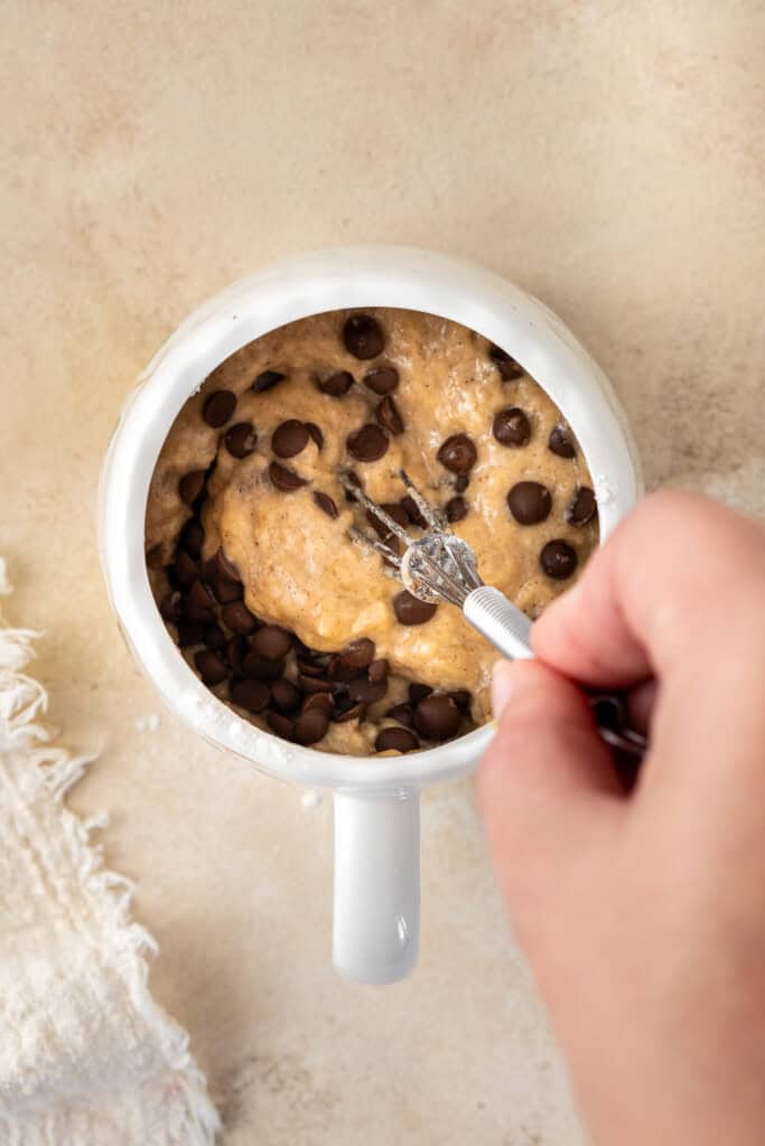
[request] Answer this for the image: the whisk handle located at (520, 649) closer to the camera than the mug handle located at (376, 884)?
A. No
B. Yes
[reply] B
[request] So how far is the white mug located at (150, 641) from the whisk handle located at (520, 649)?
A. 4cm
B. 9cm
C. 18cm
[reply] B
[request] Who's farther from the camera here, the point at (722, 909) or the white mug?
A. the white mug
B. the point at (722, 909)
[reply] A
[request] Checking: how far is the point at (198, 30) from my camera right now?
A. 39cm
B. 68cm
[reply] A
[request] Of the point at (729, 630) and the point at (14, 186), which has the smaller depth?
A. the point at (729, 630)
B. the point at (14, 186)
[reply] A
